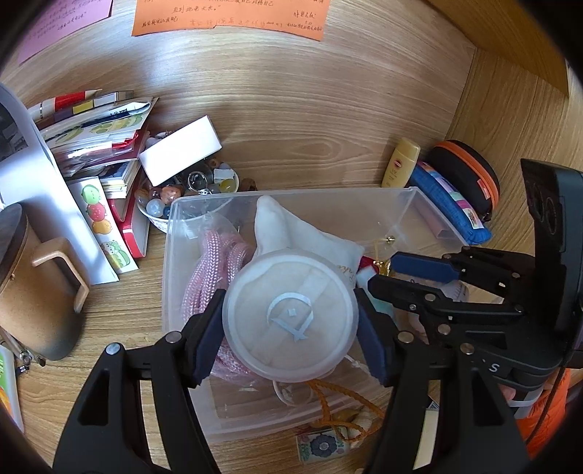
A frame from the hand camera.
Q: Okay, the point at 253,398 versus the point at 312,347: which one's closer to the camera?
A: the point at 312,347
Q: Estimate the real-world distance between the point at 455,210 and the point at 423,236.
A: 97 millimetres
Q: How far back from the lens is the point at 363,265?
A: 201 millimetres
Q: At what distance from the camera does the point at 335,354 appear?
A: 90 millimetres
